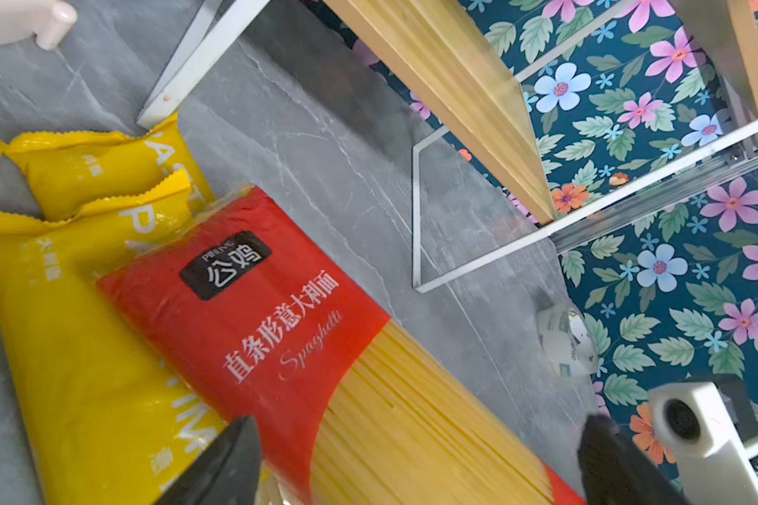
Question: If a scanner moves across this frame left to right, which of the red-ended packet near (x=387, y=446) or the yellow packet near (x=118, y=424) gets scanned earlier?
Answer: The yellow packet

Question: Turned upside down, would this picture show the yellow packet near (x=118, y=424) on the gripper's right?
Answer: Yes

